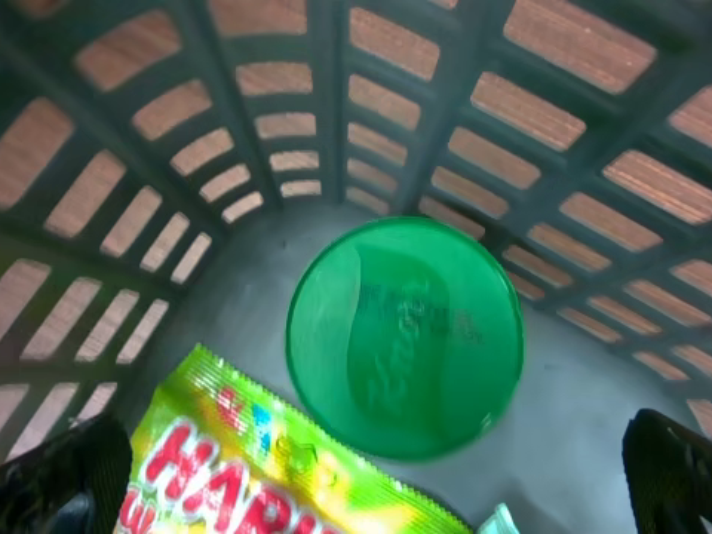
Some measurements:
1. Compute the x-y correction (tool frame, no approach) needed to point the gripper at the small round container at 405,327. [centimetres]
Right by 0.8 cm; up by 0.0 cm
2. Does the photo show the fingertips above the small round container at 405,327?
No
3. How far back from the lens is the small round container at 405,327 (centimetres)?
13.1 cm
